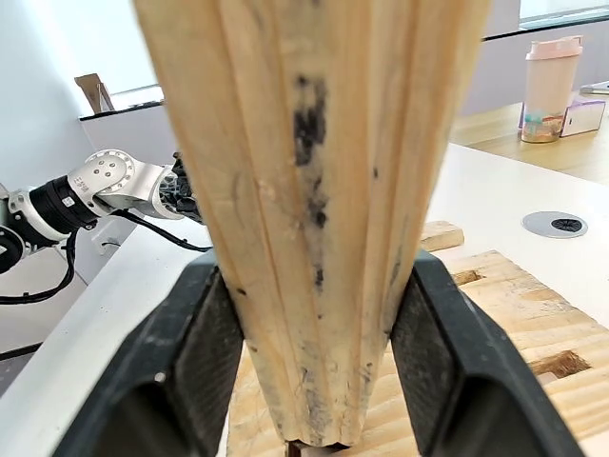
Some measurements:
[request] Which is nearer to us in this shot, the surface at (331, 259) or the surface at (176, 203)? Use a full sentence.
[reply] Looking at the surface at (331, 259) and the surface at (176, 203), what sits nearer the lens is the surface at (331, 259).
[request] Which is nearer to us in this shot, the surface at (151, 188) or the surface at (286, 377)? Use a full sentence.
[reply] Looking at the surface at (151, 188) and the surface at (286, 377), what sits nearer the lens is the surface at (286, 377).
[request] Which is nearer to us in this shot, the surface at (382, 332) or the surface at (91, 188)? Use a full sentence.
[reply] Looking at the surface at (382, 332) and the surface at (91, 188), what sits nearer the lens is the surface at (382, 332).
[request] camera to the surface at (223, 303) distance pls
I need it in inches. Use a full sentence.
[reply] Measured from the camera, the surface at (223, 303) is 2.7 in away.
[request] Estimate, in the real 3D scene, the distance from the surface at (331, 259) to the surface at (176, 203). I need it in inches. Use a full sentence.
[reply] Measured point to point, the surface at (331, 259) and the surface at (176, 203) are 12.4 in apart.
